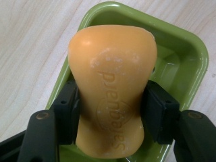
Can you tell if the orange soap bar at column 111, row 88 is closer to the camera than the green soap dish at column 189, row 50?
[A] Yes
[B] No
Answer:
[A]
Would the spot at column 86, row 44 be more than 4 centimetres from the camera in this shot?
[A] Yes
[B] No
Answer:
[A]
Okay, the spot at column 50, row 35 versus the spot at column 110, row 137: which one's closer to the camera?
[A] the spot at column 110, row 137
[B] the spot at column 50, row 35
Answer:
[A]
